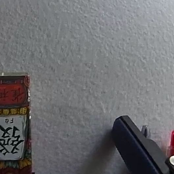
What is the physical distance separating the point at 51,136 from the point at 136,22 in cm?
10.7

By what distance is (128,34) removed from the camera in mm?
150

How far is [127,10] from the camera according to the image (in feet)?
0.512

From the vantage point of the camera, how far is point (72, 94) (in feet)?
0.417

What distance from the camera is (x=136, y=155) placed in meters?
0.093

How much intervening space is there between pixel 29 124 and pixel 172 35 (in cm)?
13.9

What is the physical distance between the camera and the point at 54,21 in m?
0.136

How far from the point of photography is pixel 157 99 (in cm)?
14.4

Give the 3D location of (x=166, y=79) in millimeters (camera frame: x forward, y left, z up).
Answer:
(151, -64, 4)

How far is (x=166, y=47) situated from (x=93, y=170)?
11.0 cm

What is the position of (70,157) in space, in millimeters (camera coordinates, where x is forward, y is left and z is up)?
(118, 8, -43)

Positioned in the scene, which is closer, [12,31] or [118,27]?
[12,31]

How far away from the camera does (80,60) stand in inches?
5.27

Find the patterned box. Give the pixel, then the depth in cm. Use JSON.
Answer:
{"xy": [9, 134], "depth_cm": 9.8}

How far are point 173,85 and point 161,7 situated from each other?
72 millimetres

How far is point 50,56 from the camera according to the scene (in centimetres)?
12.9

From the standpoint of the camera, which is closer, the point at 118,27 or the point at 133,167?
the point at 133,167

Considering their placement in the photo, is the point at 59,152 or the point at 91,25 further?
the point at 91,25
